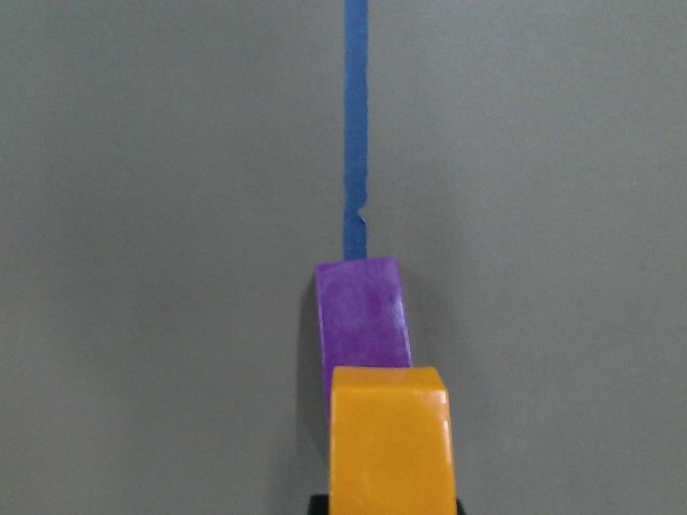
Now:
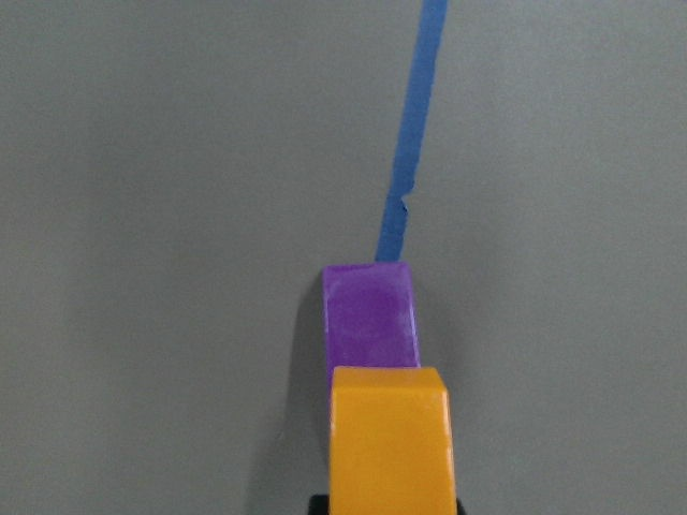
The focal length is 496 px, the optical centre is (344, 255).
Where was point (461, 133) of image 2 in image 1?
[402, 141]
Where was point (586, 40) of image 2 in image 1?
[505, 31]
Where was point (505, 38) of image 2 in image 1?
[428, 43]
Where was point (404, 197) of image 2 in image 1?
[359, 211]
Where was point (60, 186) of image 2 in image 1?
[35, 258]
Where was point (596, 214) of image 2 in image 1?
[545, 193]
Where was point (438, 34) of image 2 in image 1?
[364, 52]
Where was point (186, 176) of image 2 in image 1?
[151, 228]
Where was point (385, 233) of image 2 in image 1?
[348, 247]
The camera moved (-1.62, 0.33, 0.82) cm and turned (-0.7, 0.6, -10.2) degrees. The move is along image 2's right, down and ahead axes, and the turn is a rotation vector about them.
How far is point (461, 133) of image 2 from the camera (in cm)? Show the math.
Match in image 1: (402, 141)
Lens distortion: small
Without the rotation = (402, 141) rotated by (0.7, -0.6, 10.2) degrees = (417, 146)
Parallax in x = 417 − 461 = -44 px
Pixels from centre = 417 − 344 = 73 px
Depth = (focal length × move right − pixels from centre × move ahead) ÷ parallax = (496 × (-1.62) − 73 × 0.82) ÷ (-44) = (-803.52 − 59.86) ÷ (-44) = -863.38 ÷ (-44) = 19.6 cm
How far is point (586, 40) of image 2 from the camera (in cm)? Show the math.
Match in image 1: (505, 31)
Lens distortion: small
Without the rotation = (505, 31) rotated by (0.7, -0.6, 10.2) degrees = (538, 56)
Parallax in x = 538 − 586 = -48 px
Pixels from centre = 538 − 344 = 194 px
Depth = (focal length × move right − pixels from centre × move ahead) ÷ parallax = (496 × (-1.62) − 194 × 0.82) ÷ (-48) = (-803.52 − 159.08) ÷ (-48) = -962.6 ÷ (-48) = 20.1 cm
